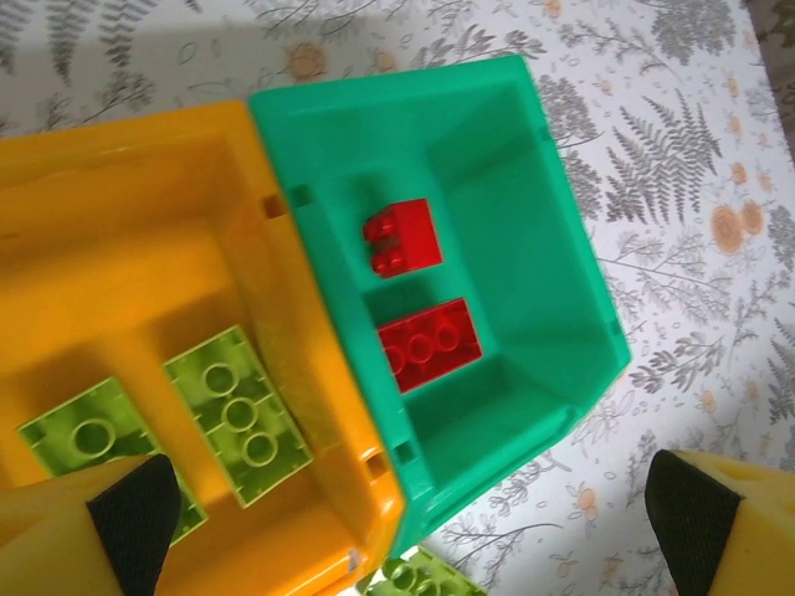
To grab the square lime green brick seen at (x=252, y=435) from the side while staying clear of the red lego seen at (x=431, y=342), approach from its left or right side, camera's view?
left

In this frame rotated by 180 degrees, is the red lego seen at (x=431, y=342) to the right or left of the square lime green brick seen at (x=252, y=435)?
left

